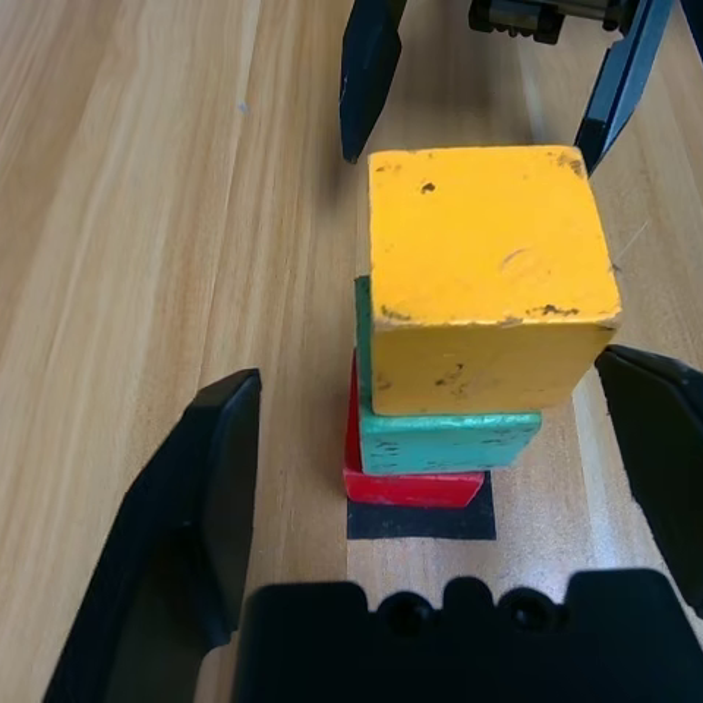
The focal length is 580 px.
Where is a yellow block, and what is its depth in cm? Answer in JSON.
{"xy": [497, 306], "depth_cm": 9.2}
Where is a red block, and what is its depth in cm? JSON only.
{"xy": [422, 489], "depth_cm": 17.2}
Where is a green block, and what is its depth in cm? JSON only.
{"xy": [409, 443], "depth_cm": 13.3}
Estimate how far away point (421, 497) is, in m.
0.180
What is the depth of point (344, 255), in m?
0.241
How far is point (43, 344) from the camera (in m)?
0.221
